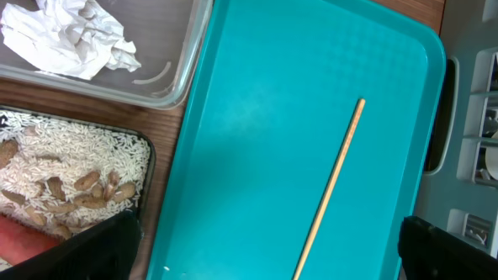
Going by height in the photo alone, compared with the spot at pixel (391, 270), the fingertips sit higher.
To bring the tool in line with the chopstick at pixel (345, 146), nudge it right.
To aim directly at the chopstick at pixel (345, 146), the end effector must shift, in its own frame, down.
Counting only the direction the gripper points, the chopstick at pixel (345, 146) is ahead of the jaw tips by 220 millimetres.
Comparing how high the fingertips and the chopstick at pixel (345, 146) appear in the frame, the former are lower.
